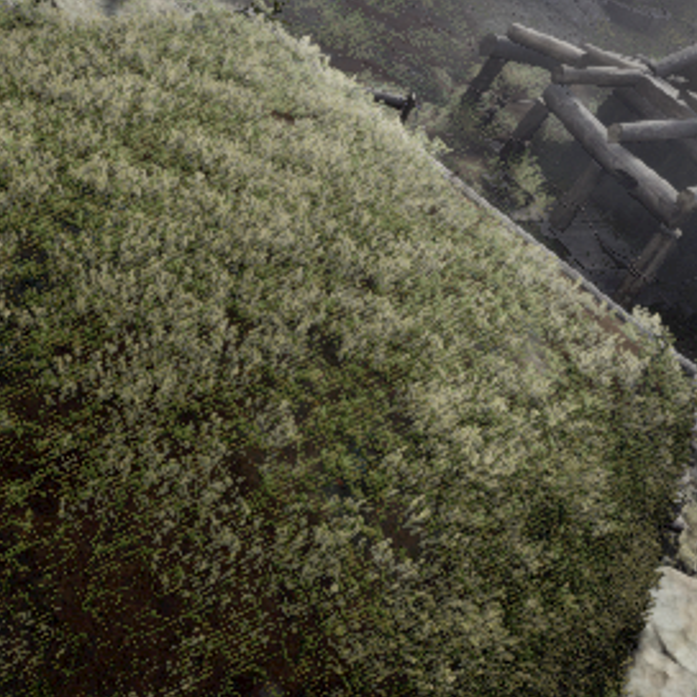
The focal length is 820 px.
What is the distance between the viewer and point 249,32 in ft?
35.0

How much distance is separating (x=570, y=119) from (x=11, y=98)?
10.9 metres

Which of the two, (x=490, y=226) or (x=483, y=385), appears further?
(x=490, y=226)

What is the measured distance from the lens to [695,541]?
38.8 feet

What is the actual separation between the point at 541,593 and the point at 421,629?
1394mm

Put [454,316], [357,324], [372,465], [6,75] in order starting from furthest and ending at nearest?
[6,75] > [454,316] > [357,324] > [372,465]

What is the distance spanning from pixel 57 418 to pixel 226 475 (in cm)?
126

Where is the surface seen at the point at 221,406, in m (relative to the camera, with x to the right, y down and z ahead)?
(-0.92, 0.38, 6.87)

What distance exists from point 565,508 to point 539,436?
71 centimetres

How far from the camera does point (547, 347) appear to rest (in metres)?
8.61

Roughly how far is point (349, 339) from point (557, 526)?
246 centimetres

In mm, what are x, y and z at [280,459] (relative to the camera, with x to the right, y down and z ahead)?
(-461, 795, 6813)

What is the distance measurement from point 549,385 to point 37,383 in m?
4.45

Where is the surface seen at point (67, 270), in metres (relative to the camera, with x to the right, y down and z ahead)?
(-2.19, -0.69, 7.20)

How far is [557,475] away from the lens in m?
7.55

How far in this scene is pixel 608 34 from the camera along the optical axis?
83.2ft

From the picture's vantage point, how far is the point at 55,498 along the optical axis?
6.40 meters

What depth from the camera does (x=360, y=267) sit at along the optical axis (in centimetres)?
821

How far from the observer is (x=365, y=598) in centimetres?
652

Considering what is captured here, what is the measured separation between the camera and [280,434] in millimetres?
6850

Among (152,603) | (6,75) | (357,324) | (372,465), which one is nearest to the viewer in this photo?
(152,603)

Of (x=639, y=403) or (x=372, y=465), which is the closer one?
(x=372, y=465)
